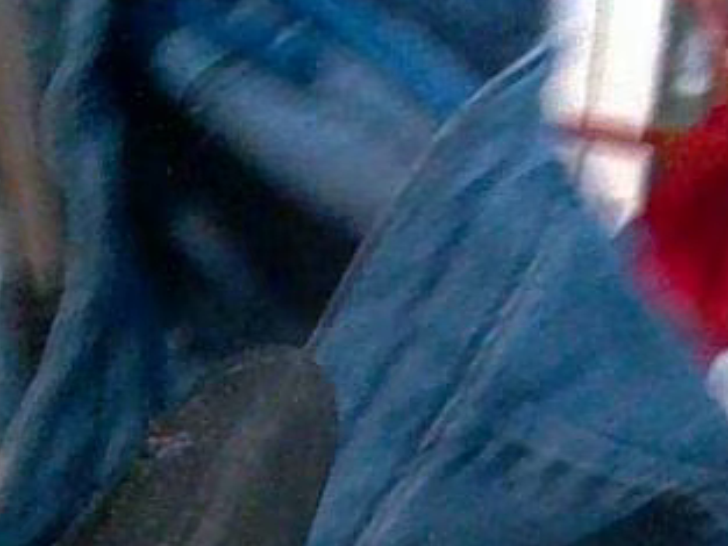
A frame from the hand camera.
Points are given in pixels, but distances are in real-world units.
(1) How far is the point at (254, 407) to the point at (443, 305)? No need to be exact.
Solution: ~10cm.
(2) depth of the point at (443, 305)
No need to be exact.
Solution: ~18cm.
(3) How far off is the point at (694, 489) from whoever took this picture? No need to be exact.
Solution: ~17cm.
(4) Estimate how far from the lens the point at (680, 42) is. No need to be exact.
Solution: ~89cm.
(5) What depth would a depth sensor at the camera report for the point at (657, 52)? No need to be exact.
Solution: ~88cm.
